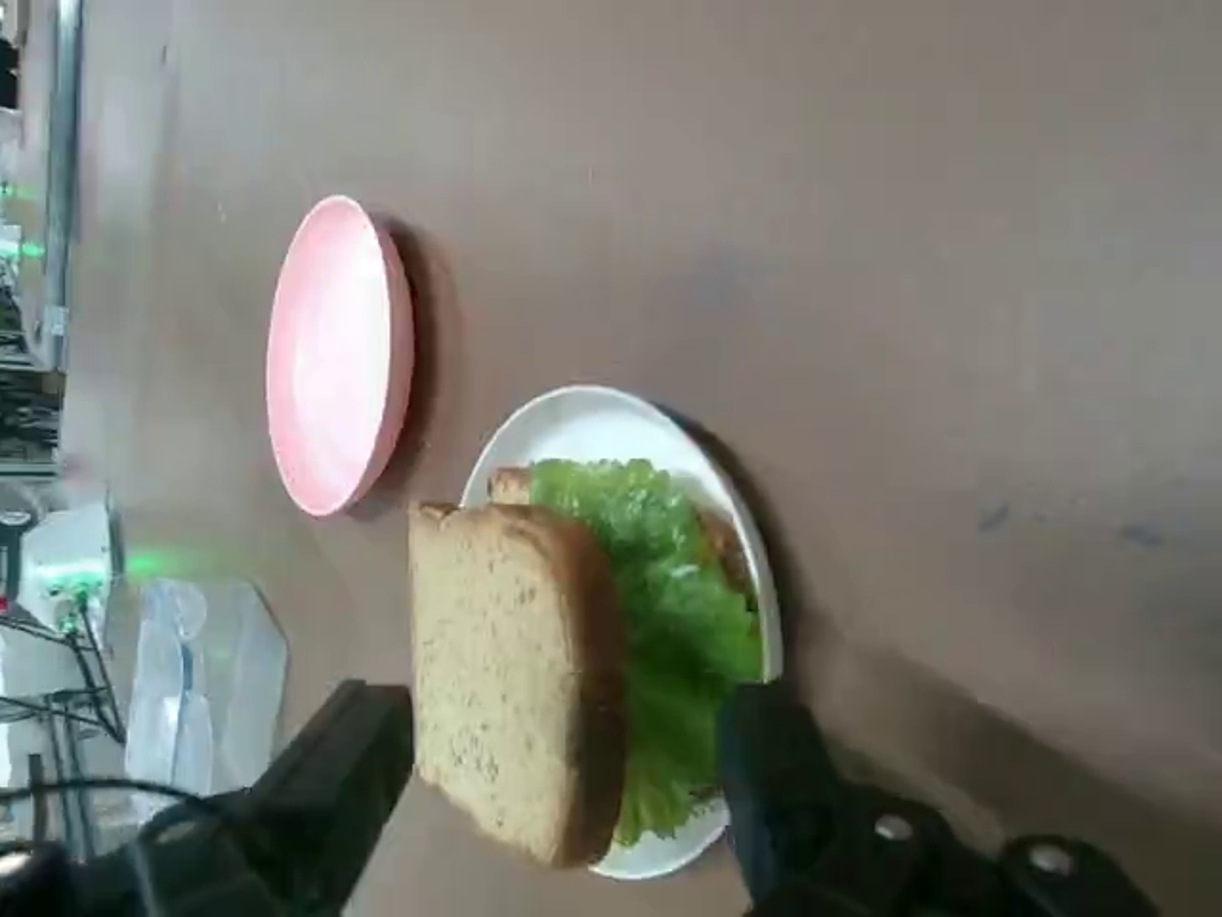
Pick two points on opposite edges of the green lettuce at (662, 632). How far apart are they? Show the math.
Physical size ≈ 10.8 cm
Edges: (620, 464), (703, 795)
Size in pixels = sqrt((703 - 620)^2 + (795 - 464)^2) = 341 px
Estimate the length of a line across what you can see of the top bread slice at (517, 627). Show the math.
Physical size ≈ 10.2 cm
Edges: (513, 507), (526, 851)
Size in pixels = sqrt((526 - 513)^2 + (851 - 507)^2) = 344 px
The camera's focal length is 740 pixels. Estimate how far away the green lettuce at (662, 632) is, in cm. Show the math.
Distance from the camera = focal length * physical size / size in pixels = 740 * 10.8 / 341 = 23.4 cm
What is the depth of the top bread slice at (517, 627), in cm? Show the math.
Distance from the camera = focal length * physical size / size in pixels = 740 * 10.2 / 344 = 21.9 cm
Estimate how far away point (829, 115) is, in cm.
23.2
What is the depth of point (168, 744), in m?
0.544
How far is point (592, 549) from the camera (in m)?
0.216
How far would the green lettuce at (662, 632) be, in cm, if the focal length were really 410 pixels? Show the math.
Distance from the camera = focal length * physical size / size in pixels = 410 * 10.8 / 341 = 13.0 cm
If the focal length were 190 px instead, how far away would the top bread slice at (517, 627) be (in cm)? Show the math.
Distance from the camera = focal length * physical size / size in pixels = 190 * 10.2 / 344 = 5.6 cm
